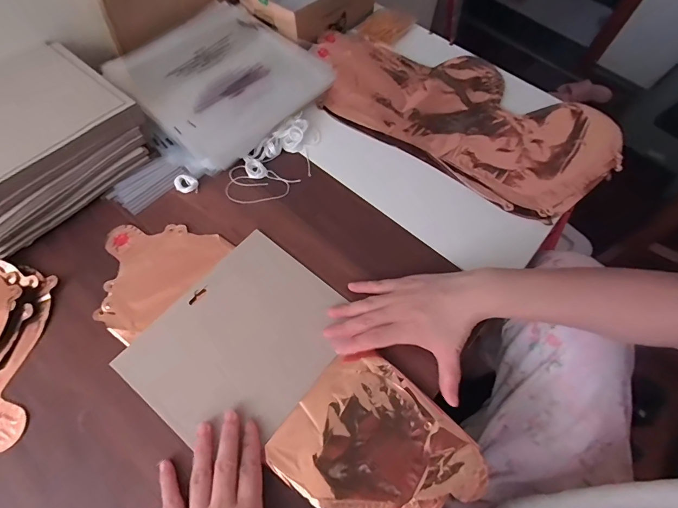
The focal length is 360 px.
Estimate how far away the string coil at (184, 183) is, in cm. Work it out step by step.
Endpoints: (173, 183), (198, 183)
Physical size ≈ 3.1 cm
Size in pixels = 198 − 173 = 25 px
Depth = focal length × physical size / size in pixels = 360 × 3.1 / 25 = 44.6 cm
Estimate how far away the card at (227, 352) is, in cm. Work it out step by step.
Endpoints: (168, 426), (319, 278)
Physical size ≈ 21.8 cm
Size in pixels = √((319 − 168)² + (426 − 278)²) = 211 px
Depth = focal length × physical size / size in pixels = 360 × 21.8 / 211 = 37.2 cm
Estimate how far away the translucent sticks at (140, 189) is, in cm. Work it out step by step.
Endpoints: (122, 206), (180, 166)
Physical size ≈ 8.6 cm
Size in pixels = √((180 − 122)² + (206 − 166)²) = 70 px
Depth = focal length × physical size / size in pixels = 360 × 8.6 / 70 = 44.2 cm
